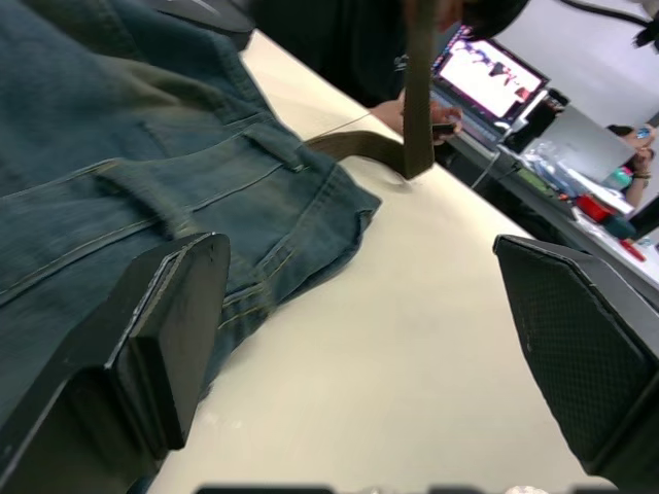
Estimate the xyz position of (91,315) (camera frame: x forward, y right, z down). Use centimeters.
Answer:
(6.2, -3.6, 1.1)

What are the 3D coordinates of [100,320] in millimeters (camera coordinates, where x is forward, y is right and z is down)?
(60, -34, 11)

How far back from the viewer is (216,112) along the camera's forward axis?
29.6cm

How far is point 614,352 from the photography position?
6.2cm

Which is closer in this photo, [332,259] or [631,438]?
[631,438]

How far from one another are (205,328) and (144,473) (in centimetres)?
2.7

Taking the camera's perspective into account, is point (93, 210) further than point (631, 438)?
Yes

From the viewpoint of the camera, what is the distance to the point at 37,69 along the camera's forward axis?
193mm

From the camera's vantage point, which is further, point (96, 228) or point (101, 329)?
point (96, 228)

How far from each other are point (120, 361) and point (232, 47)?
34.5cm

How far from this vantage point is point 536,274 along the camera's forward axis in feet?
0.272

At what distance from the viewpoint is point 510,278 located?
0.094 m

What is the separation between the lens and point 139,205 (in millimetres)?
163

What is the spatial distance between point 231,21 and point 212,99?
171mm

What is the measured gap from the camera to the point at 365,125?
1.628ft

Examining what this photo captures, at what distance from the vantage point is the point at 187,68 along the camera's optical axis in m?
0.323

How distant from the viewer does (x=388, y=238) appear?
317 mm

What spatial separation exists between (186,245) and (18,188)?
13.2 centimetres

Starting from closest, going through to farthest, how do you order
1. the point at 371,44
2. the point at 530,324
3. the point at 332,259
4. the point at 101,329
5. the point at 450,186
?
the point at 101,329 → the point at 530,324 → the point at 332,259 → the point at 450,186 → the point at 371,44

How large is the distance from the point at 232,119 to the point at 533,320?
269 millimetres

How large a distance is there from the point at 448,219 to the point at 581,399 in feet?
1.156

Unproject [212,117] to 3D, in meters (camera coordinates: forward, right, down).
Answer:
(0.291, -0.083, -0.090)

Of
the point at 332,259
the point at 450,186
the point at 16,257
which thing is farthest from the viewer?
the point at 450,186
